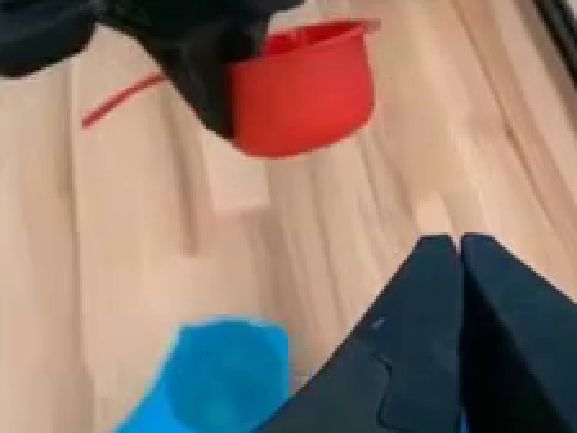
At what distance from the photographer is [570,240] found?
579 mm

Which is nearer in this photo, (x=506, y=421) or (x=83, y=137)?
(x=506, y=421)

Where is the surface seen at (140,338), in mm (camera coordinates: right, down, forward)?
(-92, 76, 564)

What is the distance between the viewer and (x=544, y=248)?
1.892 feet

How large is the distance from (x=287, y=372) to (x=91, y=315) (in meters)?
0.144

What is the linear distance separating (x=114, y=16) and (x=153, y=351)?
12.13 inches

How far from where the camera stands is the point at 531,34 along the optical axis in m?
0.672

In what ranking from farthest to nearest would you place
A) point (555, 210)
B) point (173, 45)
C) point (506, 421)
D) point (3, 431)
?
1. point (555, 210)
2. point (3, 431)
3. point (173, 45)
4. point (506, 421)

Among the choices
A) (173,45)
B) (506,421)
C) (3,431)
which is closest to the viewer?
(506,421)

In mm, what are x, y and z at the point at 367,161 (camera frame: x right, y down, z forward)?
(59, -41, 620)

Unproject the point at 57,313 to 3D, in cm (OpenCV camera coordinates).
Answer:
(-14.7, 6.1, 57.6)

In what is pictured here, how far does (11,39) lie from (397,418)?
233mm

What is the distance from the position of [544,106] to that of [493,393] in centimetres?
58.8

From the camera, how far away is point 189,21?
301mm

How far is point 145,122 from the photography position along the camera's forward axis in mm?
648

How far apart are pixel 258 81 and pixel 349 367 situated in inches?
11.04

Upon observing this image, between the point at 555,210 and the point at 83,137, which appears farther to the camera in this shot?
the point at 83,137

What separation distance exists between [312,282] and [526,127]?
0.205 meters

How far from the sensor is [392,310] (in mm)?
83

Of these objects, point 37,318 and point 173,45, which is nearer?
point 173,45

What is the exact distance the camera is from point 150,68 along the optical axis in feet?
2.208

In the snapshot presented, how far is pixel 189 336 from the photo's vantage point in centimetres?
52.3

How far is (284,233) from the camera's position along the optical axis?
0.595 metres
